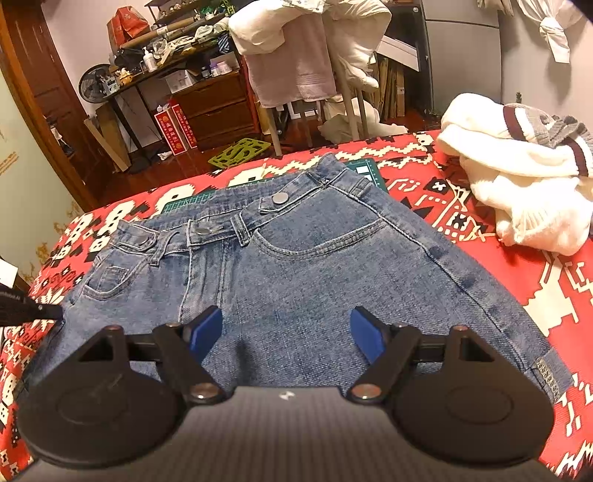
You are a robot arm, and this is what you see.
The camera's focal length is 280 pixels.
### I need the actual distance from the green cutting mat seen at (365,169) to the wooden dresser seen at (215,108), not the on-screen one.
Approximately 1.658 meters

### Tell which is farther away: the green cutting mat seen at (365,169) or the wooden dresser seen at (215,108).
The wooden dresser

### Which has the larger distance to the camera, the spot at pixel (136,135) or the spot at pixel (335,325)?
The spot at pixel (136,135)

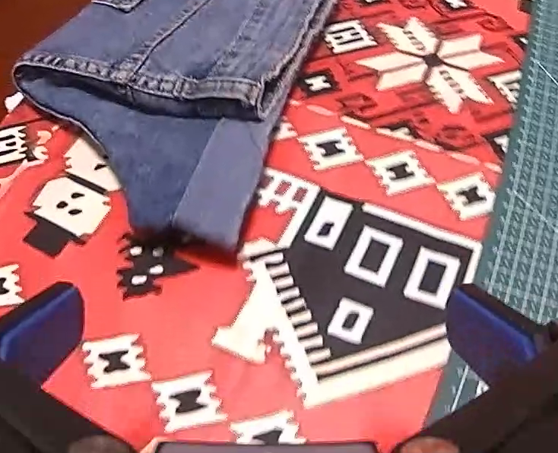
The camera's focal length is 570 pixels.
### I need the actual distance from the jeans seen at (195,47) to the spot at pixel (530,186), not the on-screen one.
Approximately 0.227 meters

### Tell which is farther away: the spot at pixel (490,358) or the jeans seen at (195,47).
The jeans seen at (195,47)

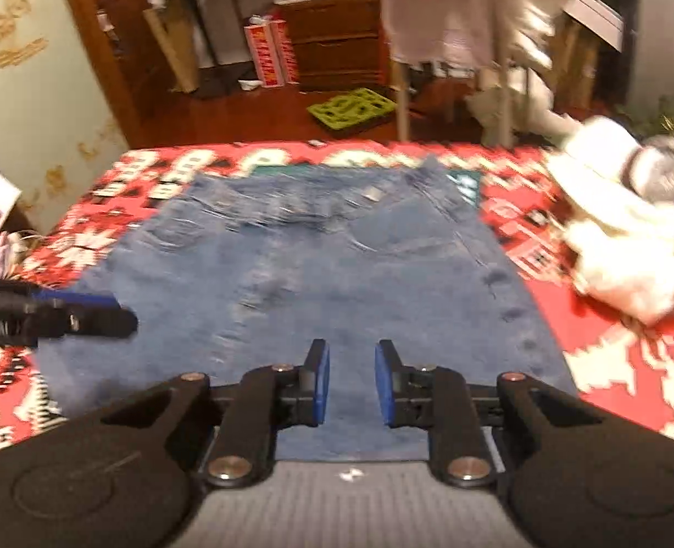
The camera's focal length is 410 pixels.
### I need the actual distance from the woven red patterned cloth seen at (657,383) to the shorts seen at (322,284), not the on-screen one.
Approximately 0.289 meters

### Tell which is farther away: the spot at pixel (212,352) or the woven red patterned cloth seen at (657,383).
The spot at pixel (212,352)

